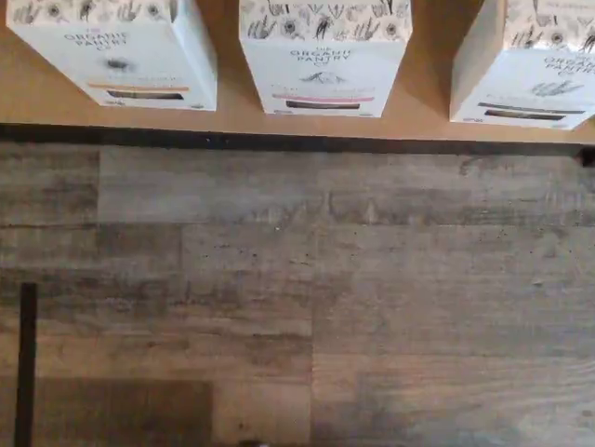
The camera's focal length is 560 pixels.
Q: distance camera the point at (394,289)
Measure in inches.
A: 24.5 inches.
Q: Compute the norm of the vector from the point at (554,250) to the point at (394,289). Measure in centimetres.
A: 18.2 centimetres.
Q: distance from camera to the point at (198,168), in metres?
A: 0.645 metres.
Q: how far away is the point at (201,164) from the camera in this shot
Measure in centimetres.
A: 64.6 centimetres.
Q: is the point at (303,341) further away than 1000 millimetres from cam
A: Nope.
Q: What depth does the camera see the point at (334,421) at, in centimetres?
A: 60.7 centimetres.
